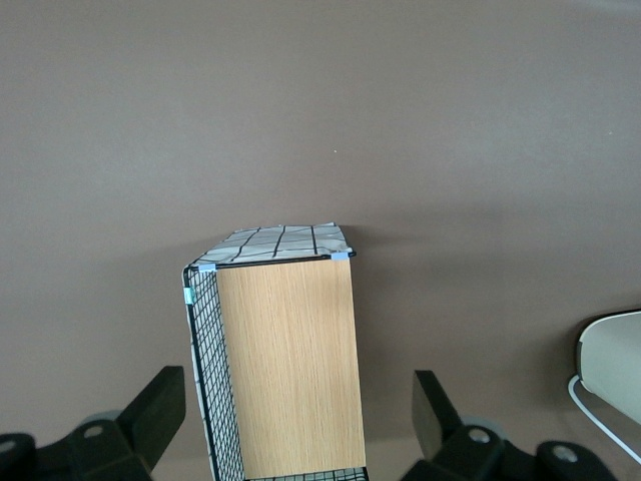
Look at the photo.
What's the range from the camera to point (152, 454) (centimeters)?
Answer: Point (152, 454) sits about 12.2 centimeters away.
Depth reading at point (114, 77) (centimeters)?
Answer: It's about 51.9 centimeters away.
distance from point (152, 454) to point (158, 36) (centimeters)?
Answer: Estimated: 54.5 centimeters.
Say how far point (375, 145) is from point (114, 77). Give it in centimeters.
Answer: About 36.4 centimeters.
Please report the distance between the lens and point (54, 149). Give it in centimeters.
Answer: Depth: 53.0 centimeters.
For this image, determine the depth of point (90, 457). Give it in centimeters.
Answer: I'd say 8.9 centimeters.
